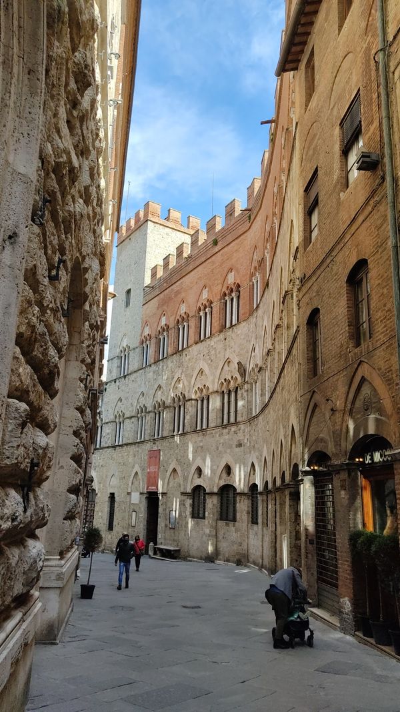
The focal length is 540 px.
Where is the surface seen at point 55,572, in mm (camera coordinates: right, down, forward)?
(-1607, 2413, 6000)

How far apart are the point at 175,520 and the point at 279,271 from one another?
14.7m

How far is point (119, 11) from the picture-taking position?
9.71m

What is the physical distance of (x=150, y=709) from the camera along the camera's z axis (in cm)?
435

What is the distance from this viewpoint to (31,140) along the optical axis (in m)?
2.82

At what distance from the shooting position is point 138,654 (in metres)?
6.26

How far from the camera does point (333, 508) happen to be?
9.02 metres

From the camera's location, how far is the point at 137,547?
18.0m

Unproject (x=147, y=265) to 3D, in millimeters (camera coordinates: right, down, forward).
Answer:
(-3333, -5731, 34312)

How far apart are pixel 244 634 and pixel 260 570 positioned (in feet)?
36.2

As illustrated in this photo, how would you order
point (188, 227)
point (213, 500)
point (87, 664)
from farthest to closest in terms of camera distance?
point (188, 227) > point (213, 500) > point (87, 664)

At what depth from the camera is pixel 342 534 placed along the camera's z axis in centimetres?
822

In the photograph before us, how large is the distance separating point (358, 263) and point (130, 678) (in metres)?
6.34

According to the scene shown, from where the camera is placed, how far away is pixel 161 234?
35188 millimetres

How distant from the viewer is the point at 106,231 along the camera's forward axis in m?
13.8

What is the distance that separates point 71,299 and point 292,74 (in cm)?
1175

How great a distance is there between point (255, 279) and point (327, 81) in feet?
40.7

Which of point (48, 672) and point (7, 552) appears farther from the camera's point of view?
point (48, 672)

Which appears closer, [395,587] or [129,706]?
[129,706]

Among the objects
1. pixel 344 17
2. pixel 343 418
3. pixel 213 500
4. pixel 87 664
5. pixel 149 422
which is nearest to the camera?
pixel 87 664

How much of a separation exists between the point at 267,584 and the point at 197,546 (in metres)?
9.18

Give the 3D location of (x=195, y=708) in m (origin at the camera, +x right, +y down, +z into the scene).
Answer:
(-0.04, 2.90, 4.43)
